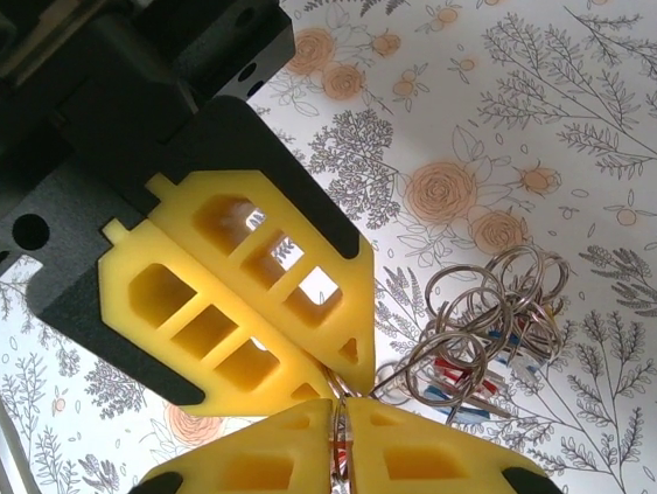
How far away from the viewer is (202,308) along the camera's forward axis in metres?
0.090

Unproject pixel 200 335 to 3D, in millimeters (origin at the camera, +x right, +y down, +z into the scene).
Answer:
(-27, 19, 97)

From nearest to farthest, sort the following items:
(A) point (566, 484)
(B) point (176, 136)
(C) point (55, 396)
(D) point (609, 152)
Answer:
(B) point (176, 136) → (A) point (566, 484) → (D) point (609, 152) → (C) point (55, 396)

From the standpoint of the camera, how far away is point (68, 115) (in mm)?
76

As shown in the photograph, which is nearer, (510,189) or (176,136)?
(176,136)

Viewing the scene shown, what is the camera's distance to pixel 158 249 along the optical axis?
0.278 feet

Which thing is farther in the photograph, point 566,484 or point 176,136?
point 566,484

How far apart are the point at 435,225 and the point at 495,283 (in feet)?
0.156

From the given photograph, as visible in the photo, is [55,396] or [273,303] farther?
[55,396]

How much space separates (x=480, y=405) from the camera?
22.8 cm

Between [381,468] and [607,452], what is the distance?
20.2cm

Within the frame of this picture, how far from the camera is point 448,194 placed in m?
0.268

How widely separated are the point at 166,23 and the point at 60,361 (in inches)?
11.31

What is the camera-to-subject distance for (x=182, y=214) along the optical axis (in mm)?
83

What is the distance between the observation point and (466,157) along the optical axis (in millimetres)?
271

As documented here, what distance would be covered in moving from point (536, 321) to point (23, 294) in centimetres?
34.6

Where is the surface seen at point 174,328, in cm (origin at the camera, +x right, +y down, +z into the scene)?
(-3.0, 1.6, 9.0)

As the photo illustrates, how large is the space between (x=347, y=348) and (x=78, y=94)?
0.072 m

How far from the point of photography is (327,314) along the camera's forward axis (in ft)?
0.323

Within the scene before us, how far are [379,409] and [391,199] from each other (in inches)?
8.06

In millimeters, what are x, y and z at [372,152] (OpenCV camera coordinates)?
(28, -60, 290)

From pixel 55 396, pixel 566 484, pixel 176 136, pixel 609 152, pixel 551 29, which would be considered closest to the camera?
pixel 176 136

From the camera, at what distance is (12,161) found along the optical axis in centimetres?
7.8
